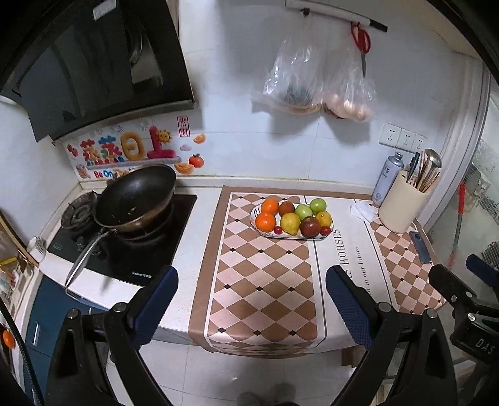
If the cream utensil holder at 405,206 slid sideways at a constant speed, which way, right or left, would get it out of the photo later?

Left.

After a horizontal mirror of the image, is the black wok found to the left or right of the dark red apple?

Right.

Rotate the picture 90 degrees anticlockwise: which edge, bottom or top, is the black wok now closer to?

Bottom.

